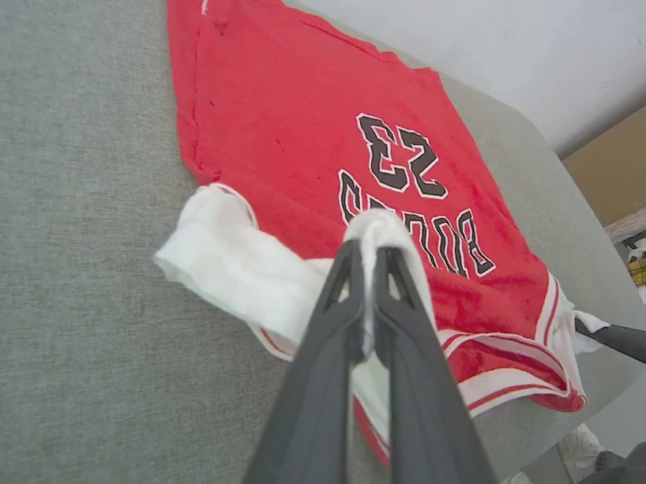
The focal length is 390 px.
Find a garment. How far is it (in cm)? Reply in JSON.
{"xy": [324, 130], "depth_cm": 29.7}
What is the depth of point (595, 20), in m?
0.802
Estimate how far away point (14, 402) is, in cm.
13.5
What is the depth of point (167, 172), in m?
0.206
